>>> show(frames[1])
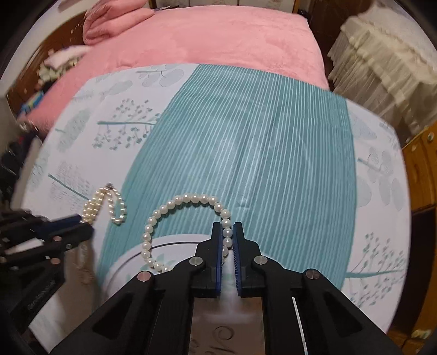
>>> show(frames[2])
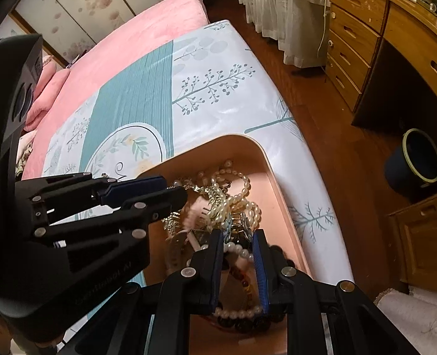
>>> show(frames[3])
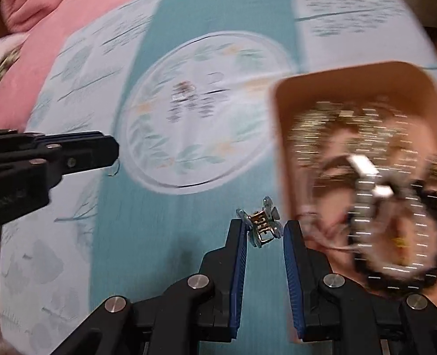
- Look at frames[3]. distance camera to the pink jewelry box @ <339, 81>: 7.3 inches.
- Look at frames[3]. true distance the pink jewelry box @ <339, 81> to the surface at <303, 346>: 8.0 inches.
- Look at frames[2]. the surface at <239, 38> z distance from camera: 11.4 inches.
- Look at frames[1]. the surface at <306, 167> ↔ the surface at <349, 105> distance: 6.2 inches.
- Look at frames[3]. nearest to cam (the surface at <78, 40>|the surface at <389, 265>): The surface at <389, 265>.
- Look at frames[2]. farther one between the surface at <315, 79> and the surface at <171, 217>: The surface at <315, 79>.
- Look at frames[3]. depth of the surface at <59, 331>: 10.0 inches.
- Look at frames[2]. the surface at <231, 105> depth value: 9.1 inches.
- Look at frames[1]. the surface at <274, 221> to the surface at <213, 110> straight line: 5.1 inches.
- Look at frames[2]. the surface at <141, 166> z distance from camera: 9.7 inches.
